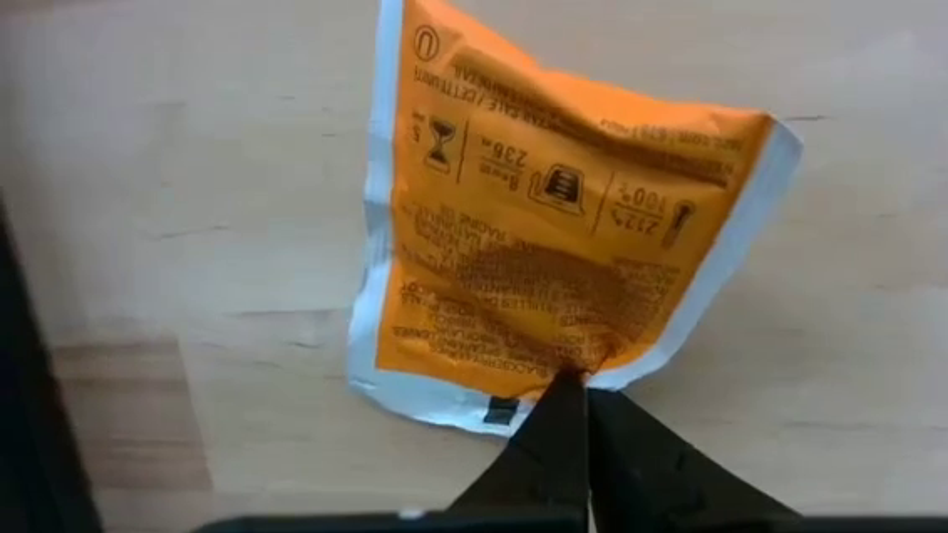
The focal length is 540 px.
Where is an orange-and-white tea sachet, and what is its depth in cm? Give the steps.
Position in the image: (561, 235)
Edge pixels: (364, 187), (708, 307)
Span in the image = √((708 - 364)² + (307 - 187)²) = 364 px
Physical span ≈ 6.2 cm
Distance from the camera = focal length × physical span / span in the image = 540 × 6.2 / 364 = 9.2 cm
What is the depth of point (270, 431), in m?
0.123
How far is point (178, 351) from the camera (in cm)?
12.1
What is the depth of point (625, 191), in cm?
8.1
